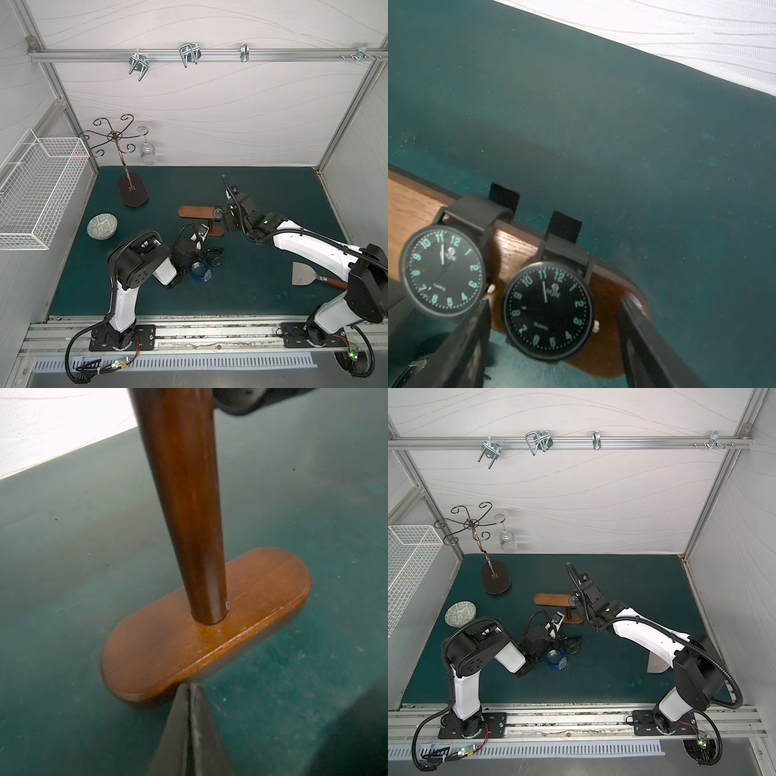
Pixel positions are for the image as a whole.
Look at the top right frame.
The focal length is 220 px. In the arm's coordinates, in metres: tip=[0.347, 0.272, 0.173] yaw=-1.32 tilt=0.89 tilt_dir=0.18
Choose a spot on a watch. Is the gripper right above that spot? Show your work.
Watch: at (549, 312)
Spot straight below the gripper: (552, 313)
Gap right in the image ≈ -0.002 m
Gap up in the image ≈ 0.000 m
Image right, in the arm's axes = (cos(yaw), sin(yaw)) = (cos(-1.32), sin(-1.32)) = (0.248, -0.969)
Image up, in the arm's axes = (-sin(yaw), cos(yaw)) = (0.969, 0.248)
Move = gap right · image right + gap up · image up = -0.002 · (0.248, -0.969) + 0.000 · (0.969, 0.248) = (0.000, 0.002) m
Target = tip + move = (0.347, 0.272) + (0.000, 0.002) = (0.347, 0.274) m
Length of the move = √(0.000² + 0.002²) = 0.002 m
Lined up (within 0.02 m)? 0.002 < 0.02, so yes
